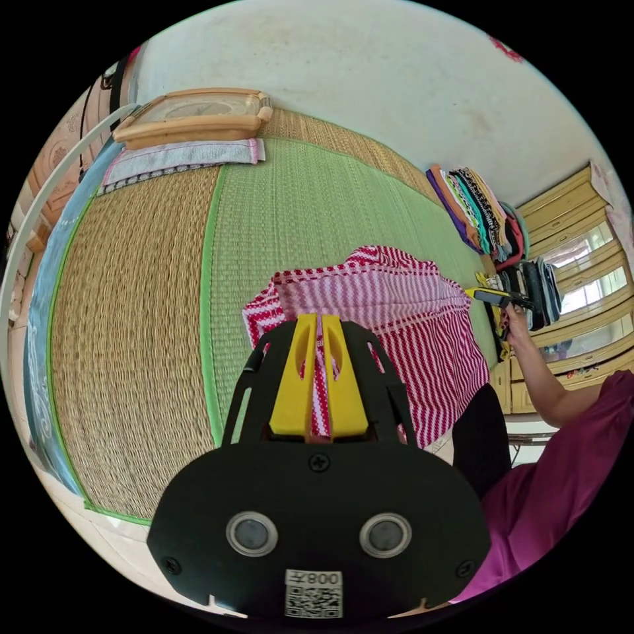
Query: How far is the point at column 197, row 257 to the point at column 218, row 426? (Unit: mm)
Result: Approximately 280 mm.
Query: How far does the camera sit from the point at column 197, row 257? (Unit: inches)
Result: Maybe 10.8 in.
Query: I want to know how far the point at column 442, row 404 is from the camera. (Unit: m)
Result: The point at column 442, row 404 sits about 0.373 m away.
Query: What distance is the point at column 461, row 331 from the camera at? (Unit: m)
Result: It's about 0.554 m away.
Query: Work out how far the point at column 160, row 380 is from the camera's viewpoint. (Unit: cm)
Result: Estimated at 21.0 cm.
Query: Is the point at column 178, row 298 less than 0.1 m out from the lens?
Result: no
